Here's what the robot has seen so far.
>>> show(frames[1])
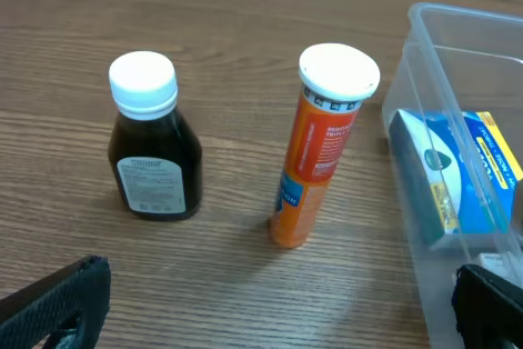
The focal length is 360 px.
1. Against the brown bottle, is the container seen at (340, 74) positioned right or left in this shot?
right
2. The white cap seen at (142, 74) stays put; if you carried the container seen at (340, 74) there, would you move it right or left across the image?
left
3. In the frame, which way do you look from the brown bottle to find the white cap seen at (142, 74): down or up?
up
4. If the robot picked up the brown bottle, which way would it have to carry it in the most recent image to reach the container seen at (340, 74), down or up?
up
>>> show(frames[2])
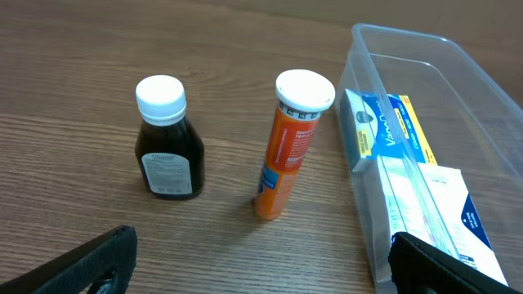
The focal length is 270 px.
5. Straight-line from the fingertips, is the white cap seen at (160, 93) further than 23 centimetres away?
no
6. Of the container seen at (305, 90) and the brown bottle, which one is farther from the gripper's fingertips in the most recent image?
the brown bottle
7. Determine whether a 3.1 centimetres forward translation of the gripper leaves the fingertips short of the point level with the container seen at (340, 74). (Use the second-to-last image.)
yes
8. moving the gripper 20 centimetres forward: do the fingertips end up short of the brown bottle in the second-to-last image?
no
